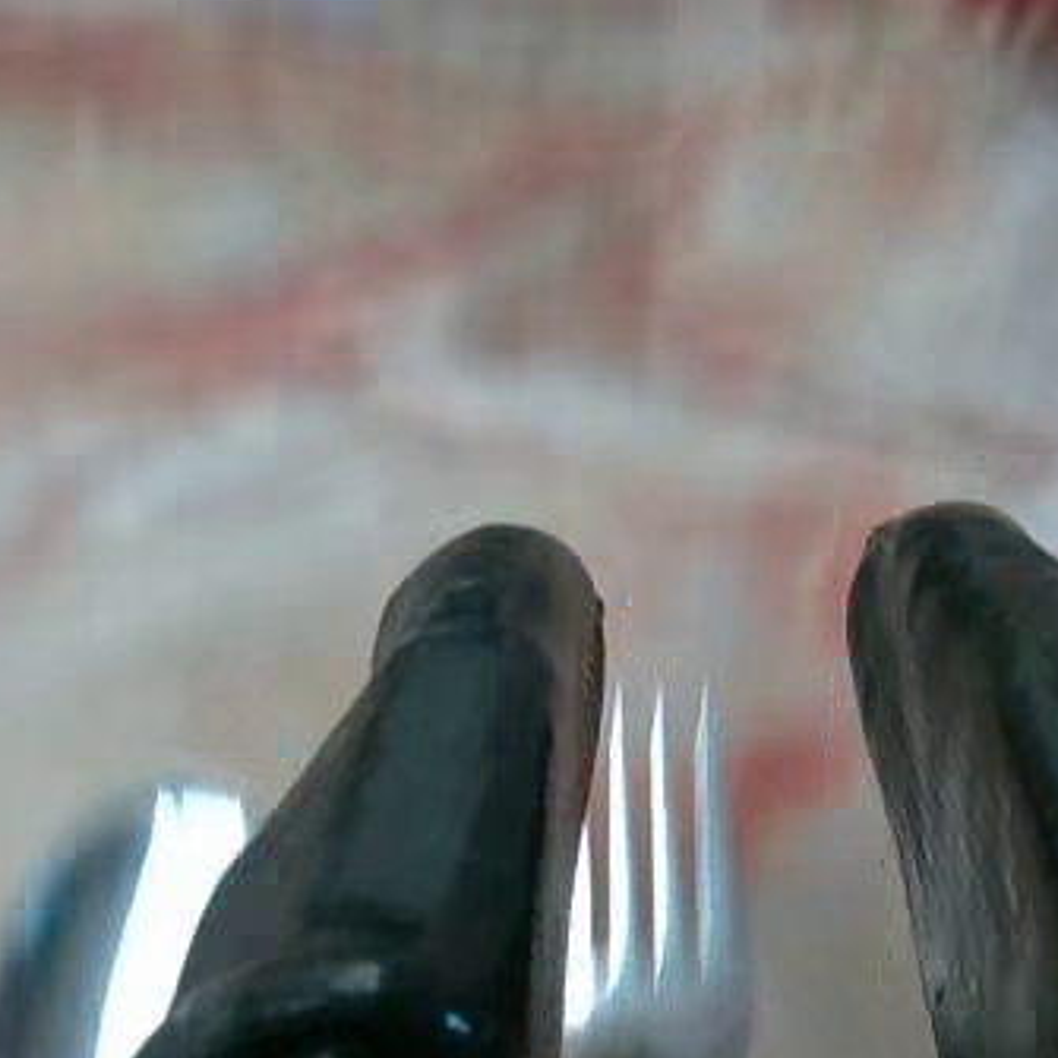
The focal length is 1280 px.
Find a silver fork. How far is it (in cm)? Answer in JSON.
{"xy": [658, 999], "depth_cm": 15.6}
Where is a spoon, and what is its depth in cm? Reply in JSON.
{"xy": [102, 926], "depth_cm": 13.6}
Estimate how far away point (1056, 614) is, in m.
0.08
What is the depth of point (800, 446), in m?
0.27
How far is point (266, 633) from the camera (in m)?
0.21
